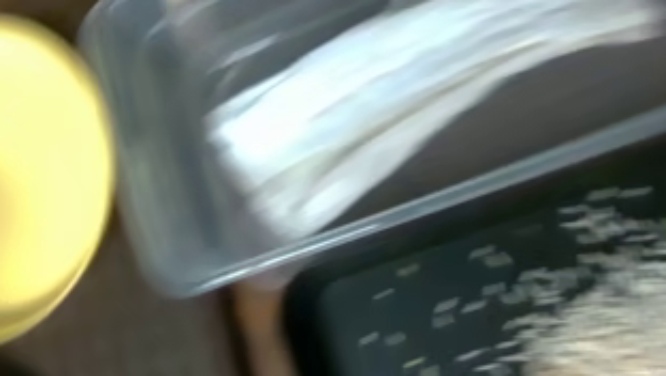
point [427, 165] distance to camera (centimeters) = 35.1
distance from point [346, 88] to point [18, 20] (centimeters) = 22.8
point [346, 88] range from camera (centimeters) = 32.2
